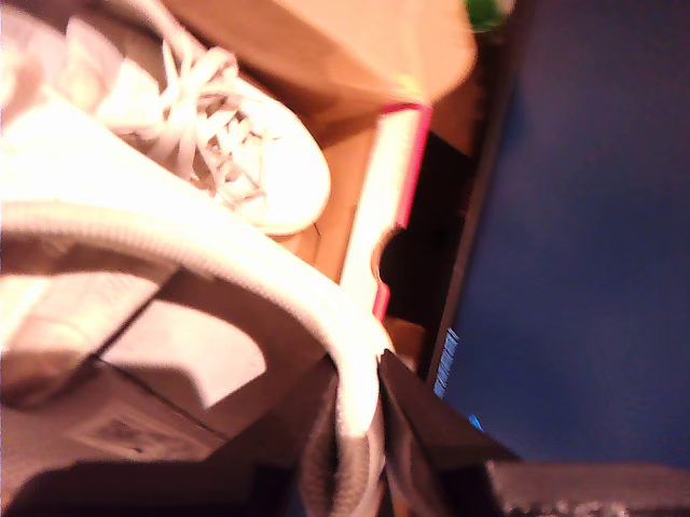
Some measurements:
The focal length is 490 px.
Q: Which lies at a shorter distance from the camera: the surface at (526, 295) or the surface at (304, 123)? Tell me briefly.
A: It looks like the surface at (526, 295) is nearer.
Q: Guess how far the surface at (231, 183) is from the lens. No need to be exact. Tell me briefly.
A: Close to 30 centimeters.
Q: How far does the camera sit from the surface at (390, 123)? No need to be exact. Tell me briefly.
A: Around 34 centimeters.
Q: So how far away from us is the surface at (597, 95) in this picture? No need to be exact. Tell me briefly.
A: About 32 centimeters.
